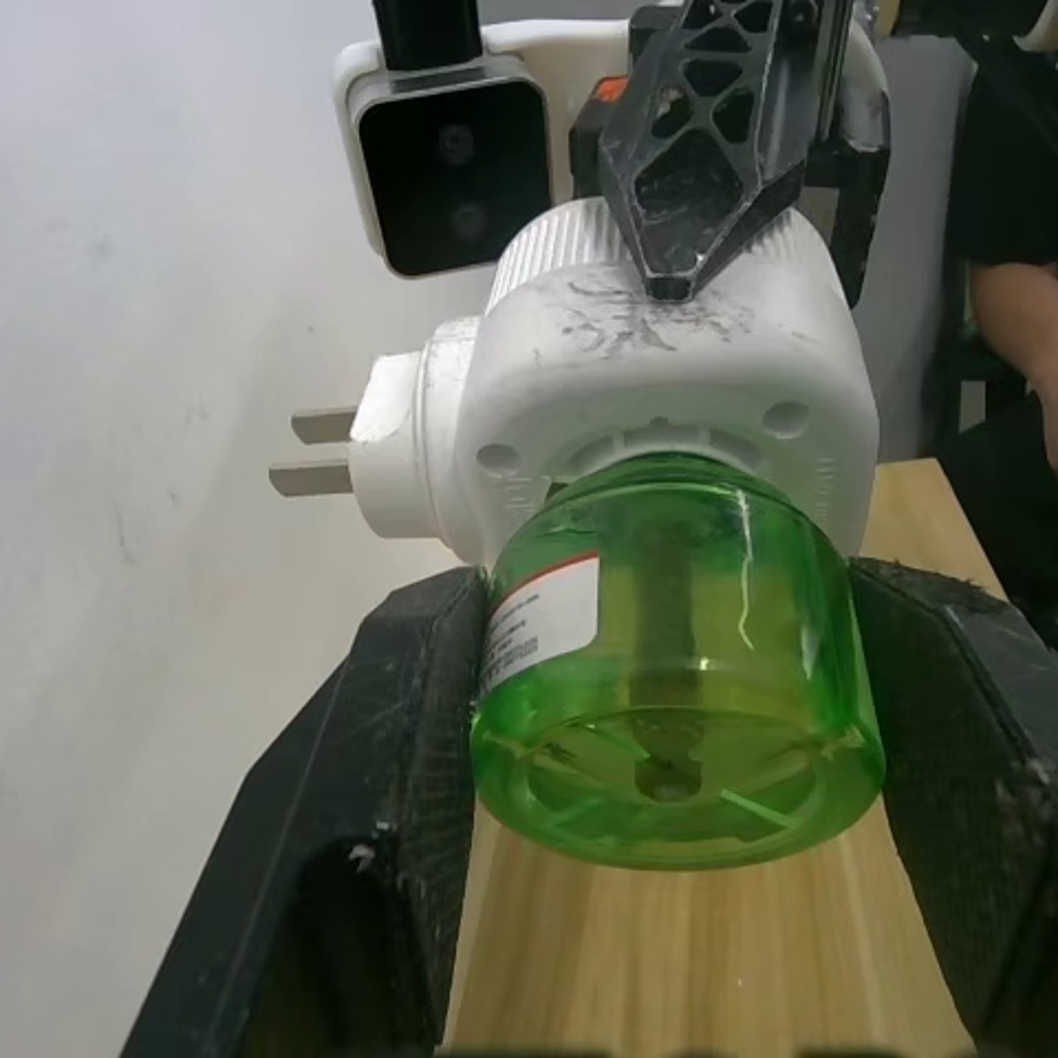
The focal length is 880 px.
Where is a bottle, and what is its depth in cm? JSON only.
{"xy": [677, 721], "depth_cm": 7.5}
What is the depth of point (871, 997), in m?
0.278
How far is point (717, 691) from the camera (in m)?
0.074
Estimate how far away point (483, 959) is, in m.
0.317
